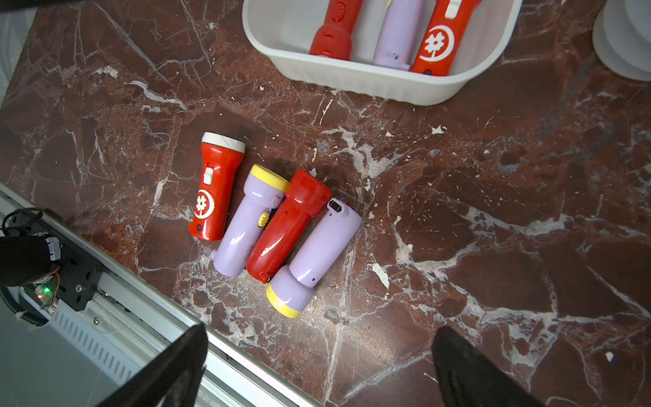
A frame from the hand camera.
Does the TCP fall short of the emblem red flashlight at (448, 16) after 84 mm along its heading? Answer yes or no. yes
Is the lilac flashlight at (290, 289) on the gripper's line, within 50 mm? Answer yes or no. no
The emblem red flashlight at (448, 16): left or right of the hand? right
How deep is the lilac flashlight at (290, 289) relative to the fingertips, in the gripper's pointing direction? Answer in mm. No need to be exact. 106 mm
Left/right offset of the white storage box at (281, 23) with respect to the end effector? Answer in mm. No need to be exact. left 49 mm
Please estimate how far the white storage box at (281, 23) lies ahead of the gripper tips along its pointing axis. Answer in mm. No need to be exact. 296 mm
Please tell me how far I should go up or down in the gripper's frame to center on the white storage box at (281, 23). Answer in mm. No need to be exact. up 151 mm
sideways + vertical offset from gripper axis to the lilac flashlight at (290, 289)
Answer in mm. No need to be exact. left 29 mm / down 83 mm
